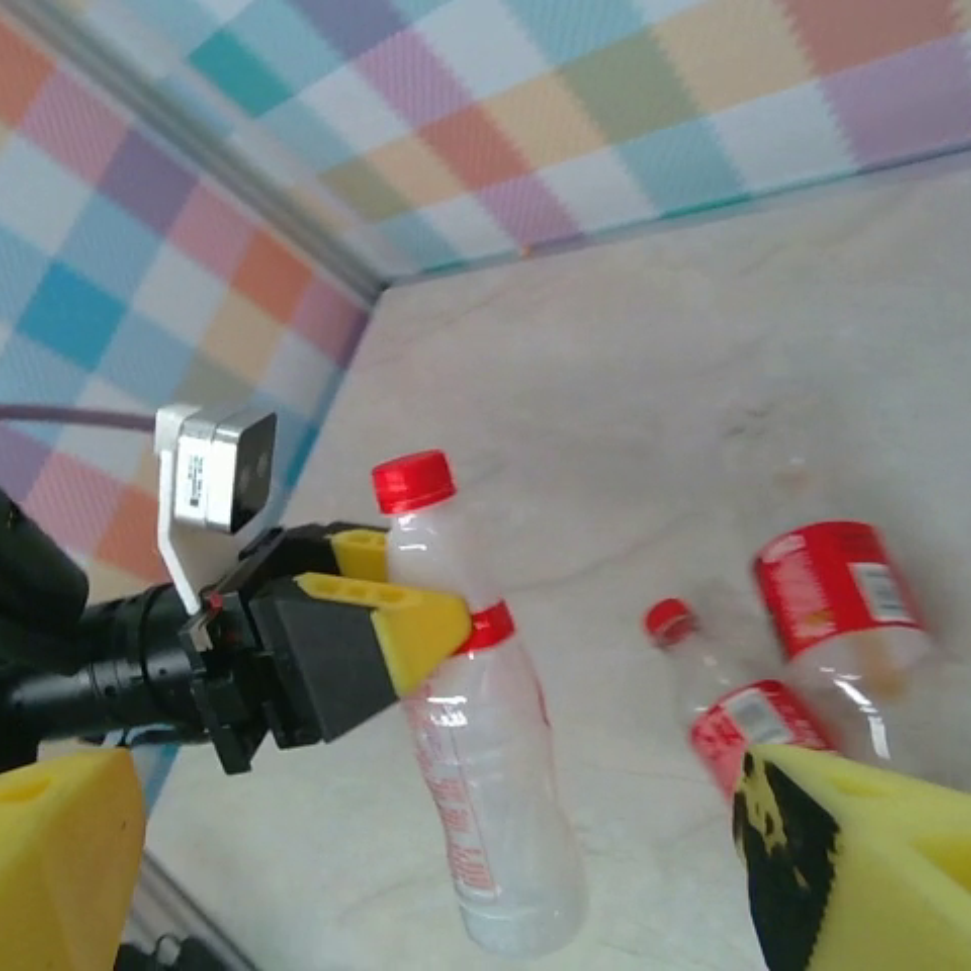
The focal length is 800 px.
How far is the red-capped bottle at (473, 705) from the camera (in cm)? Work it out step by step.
Real size ≈ 5.2 cm
Edge pixels: (410, 722), (541, 687)
Size in the image = √((541 − 410)² + (722 − 687)²) = 136 px
Distance from the camera = focal length × real size ÷ size in the image = 800 × 5.2 ÷ 136 = 30.6 cm
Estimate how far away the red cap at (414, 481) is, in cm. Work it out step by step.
Real size ≈ 2.9 cm
Edge pixels: (375, 493), (449, 472)
Size in the image = √((449 − 375)² + (493 − 472)²) = 77 px
Distance from the camera = focal length × real size ÷ size in the image = 800 × 2.9 ÷ 77 = 30.1 cm
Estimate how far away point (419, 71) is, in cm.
68.7
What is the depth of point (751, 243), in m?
0.63
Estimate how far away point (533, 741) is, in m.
0.30
